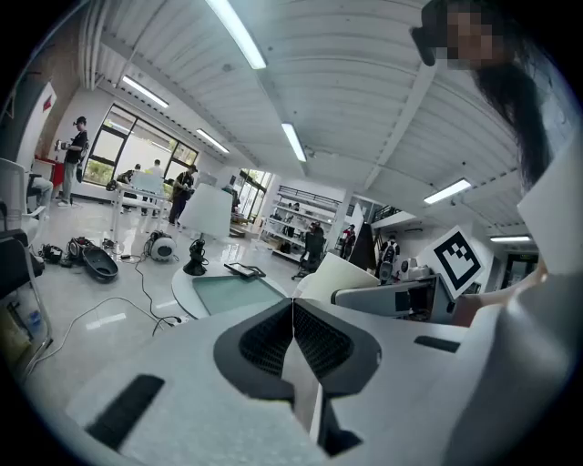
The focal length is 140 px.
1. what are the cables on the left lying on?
the shiny pale floor
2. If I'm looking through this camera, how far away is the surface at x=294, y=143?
237cm
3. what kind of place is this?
it's a large indoor room like a lab or workshop, with a white ribbed ceiling and strip lights.
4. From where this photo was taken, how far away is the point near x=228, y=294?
46cm
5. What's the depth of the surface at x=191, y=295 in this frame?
36cm
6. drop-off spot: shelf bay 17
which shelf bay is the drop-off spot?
shelf bay 17
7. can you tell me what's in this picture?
a fisheye view from a gripper with black ribbed fingers, looking across a bright workshop-like room with people, tables, shelves and a black and white square marker.
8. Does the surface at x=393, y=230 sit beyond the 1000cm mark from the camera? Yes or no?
No
